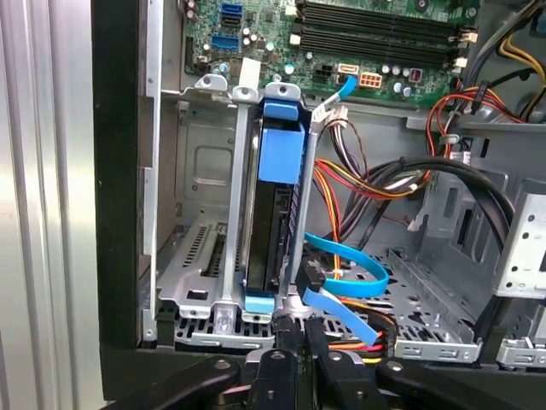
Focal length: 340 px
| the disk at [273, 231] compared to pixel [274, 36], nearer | The disk at [273, 231]. |
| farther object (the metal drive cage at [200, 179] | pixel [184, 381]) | The metal drive cage at [200, 179]. |
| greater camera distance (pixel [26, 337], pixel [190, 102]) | Pixel [26, 337]. |
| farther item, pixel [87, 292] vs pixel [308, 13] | Pixel [87, 292]. |
